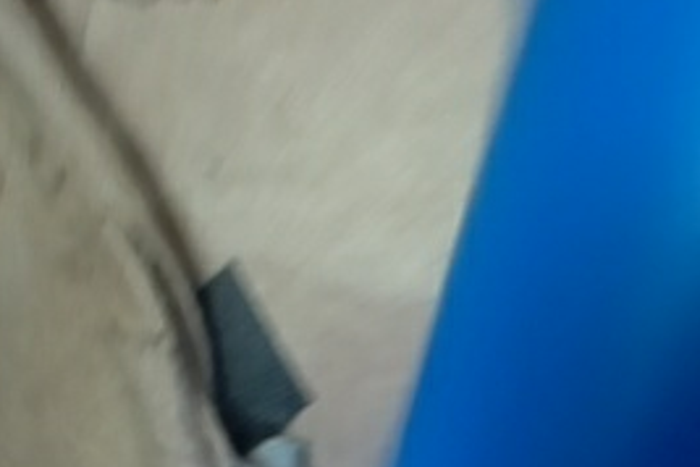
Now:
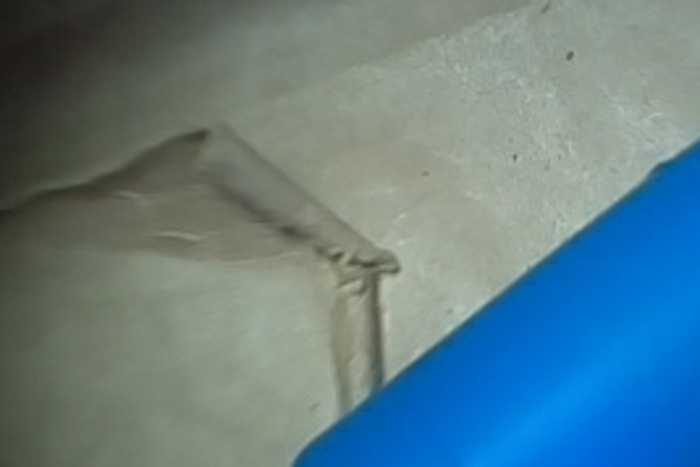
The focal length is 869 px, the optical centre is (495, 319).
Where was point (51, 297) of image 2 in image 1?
out of view
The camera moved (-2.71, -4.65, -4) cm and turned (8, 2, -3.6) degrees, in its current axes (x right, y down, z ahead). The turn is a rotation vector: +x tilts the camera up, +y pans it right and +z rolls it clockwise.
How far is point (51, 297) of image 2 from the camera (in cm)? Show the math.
Same point in image 1: out of view, so can't triangulate
Depth ≈ 12.2 cm
